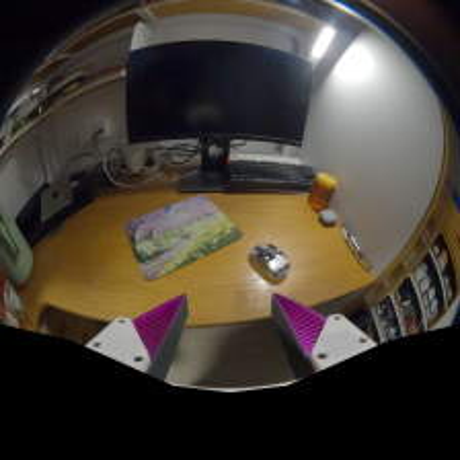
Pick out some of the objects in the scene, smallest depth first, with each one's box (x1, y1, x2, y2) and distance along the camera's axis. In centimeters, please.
computer mouse: [248, 242, 290, 279]; 37.8 cm
floral mouse pad: [125, 195, 242, 281]; 42.1 cm
orange bottle yellow lid: [316, 172, 337, 189]; 51.0 cm
white power adapter: [125, 148, 146, 172]; 57.5 cm
black keyboard: [226, 160, 314, 193]; 57.9 cm

